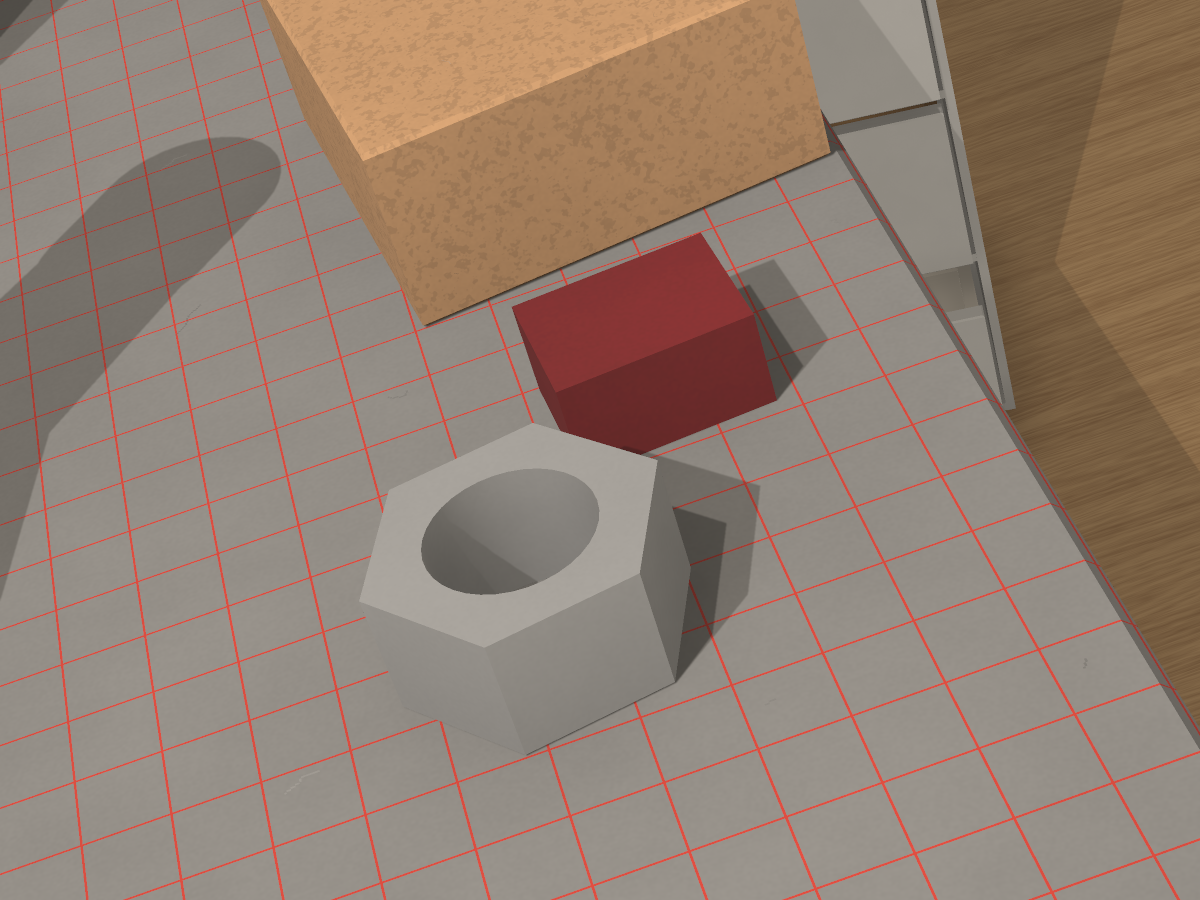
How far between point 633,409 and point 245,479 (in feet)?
0.21

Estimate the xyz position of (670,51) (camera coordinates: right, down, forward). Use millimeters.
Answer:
(11, -63, 424)

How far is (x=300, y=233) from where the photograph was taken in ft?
1.54

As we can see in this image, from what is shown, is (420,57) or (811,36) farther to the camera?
(811,36)

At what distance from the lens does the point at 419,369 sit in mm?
429

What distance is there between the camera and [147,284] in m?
0.47

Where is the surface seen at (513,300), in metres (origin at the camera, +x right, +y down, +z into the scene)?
(-0.014, -0.024, 0.437)

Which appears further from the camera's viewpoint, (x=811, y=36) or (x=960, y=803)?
(x=811, y=36)

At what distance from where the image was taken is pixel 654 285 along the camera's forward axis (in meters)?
0.40

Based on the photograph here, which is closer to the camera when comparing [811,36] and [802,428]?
[802,428]

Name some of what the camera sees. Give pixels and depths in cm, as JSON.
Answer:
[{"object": "block", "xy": [647, 349], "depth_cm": 39.0}]

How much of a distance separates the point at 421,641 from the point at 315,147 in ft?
0.53

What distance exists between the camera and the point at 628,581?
1.140 ft

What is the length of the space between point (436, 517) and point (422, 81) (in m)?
0.09

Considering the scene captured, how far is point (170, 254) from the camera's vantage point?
18.65 inches

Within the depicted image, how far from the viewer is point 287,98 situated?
0.51m

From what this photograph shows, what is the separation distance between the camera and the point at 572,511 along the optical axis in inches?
14.65
